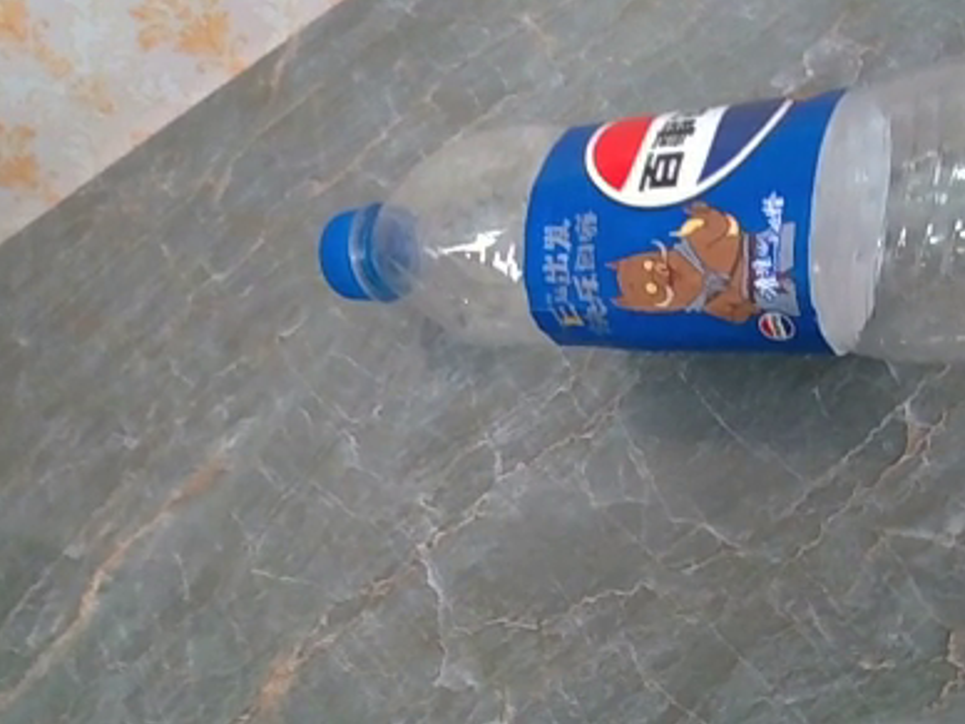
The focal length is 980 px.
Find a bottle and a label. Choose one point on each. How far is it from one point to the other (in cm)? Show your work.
Bottle: pixel (958, 212), depth ≈ 18.8 cm
Label: pixel (670, 220), depth ≈ 22.4 cm
Offset across the image ≈ 5.1 cm
Depth offset = 22.4 - 18.8 = 3.6 cm
Distance = √(offset across the image² + depth offset²) = √(5.1² + 3.6²) = 6.2 cm
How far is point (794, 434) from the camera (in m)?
0.24
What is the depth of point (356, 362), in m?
0.34
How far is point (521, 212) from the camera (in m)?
0.25
